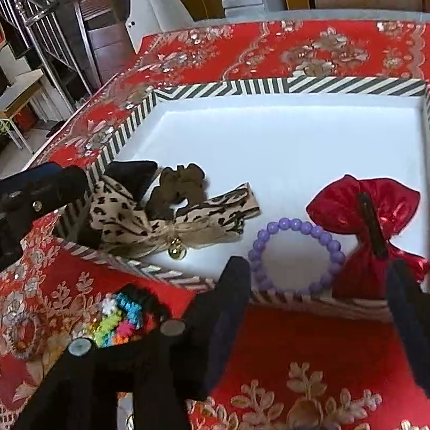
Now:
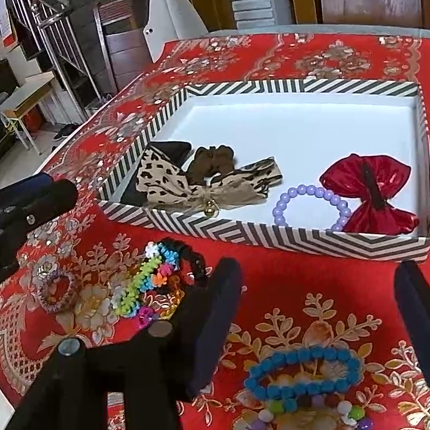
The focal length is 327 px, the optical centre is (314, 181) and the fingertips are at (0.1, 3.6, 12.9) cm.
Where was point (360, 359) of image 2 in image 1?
out of view
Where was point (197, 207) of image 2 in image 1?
[161, 246]
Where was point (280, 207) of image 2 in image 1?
[257, 248]
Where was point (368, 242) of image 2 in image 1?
[367, 308]
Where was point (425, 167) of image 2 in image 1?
out of view
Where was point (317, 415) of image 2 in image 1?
out of view
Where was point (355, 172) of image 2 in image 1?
[349, 202]
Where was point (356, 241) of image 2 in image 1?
[351, 307]
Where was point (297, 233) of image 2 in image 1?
[274, 296]
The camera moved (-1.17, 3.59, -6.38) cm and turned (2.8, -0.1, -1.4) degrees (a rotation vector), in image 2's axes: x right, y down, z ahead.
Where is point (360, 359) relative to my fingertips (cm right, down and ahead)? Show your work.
Match in image 1: out of view, so can't triangulate
Estimated depth: about 19.8 cm
Right of the camera: about 3.1 cm
Down from the camera: about 12.2 cm
From the fingertips = (right, down, depth) - fingertips = (3.1, 12.2, 19.8) - (0.1, 3.6, 12.9) = (3.0, 8.6, 6.9) cm
If I closed now, would that point be between the fingertips? no
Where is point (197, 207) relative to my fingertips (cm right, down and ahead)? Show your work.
Match in image 1: (161, 246)
Lens distortion: too large to triangulate
Estimated depth: about 29.7 cm
Right of the camera: about -11.1 cm
Down from the camera: about 2.5 cm
From the fingertips = (right, down, depth) - fingertips = (-11.1, 2.5, 29.7) - (0.1, 3.6, 12.9) = (-11.2, -1.1, 16.8) cm
If I closed now, would that point be between the fingertips? no
